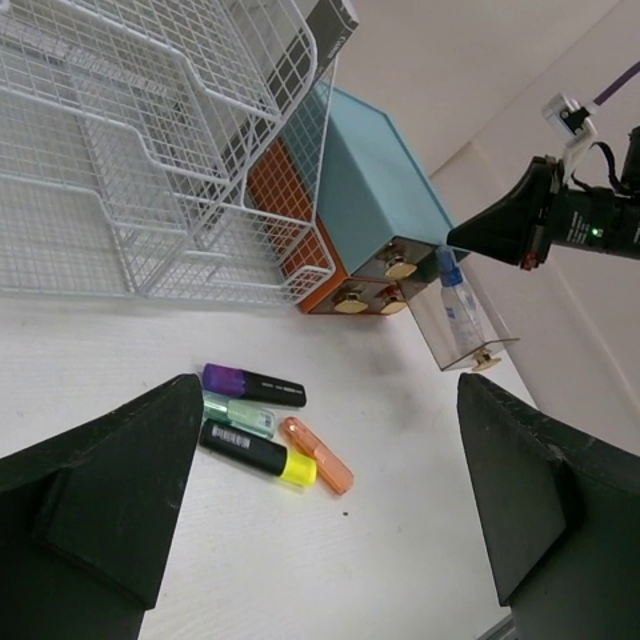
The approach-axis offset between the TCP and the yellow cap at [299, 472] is 10 cm.
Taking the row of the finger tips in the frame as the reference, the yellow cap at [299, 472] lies below it.
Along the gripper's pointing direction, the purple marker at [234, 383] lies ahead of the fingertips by 16 cm.
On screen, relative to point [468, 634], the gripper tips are higher.
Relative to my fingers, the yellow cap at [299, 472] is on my left.
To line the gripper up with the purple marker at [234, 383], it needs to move 9 cm left.
